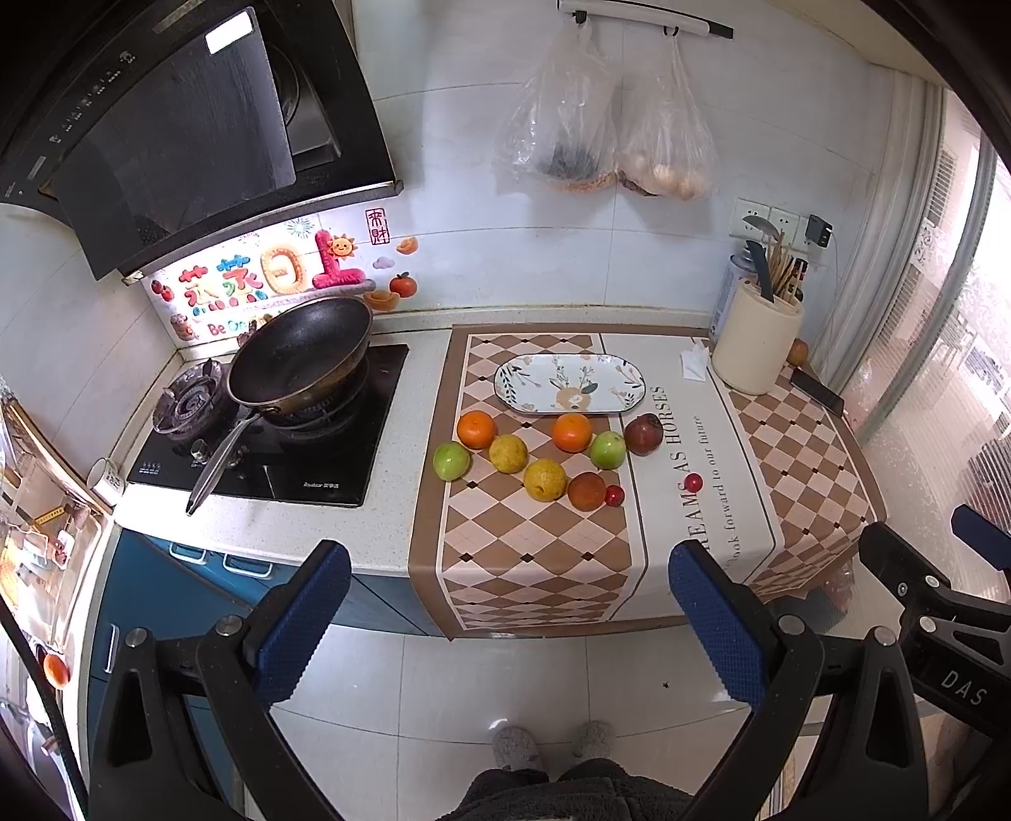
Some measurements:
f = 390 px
[request] For grasp planning: is the width of the yellow fruit seen at (507, 451) less than 10 cm? Write 1 for yes and 0 for no.
[reply] 1
[request] At a 3 cm opening, is the large orange seen at (570, 431) too wide for the gripper fingers? Write 1 for yes and 0 for no.
[reply] 1
[request] how far and which way, in camera directions (left/right, up/down, forward/back), is the large orange seen at (570, 431) from the yellow fruit seen at (507, 451)?
[reply] Right by 9.9 cm; up by 3.0 cm; forward by 2.6 cm.
[request] Tell me the move, in the camera's own directions (left/right, up/down, forward/back), that brings the green apple seen at (450, 460) to where the large orange seen at (570, 431) is.
[reply] Right by 18.3 cm; up by 4.2 cm; forward by 2.8 cm.
